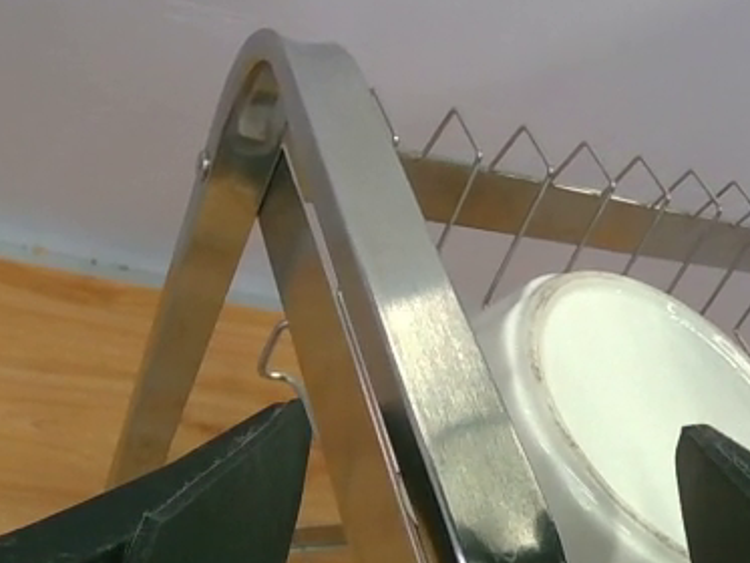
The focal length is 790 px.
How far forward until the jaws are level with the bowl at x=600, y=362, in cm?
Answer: 5.5 cm
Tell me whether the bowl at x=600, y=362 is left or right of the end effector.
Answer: Right
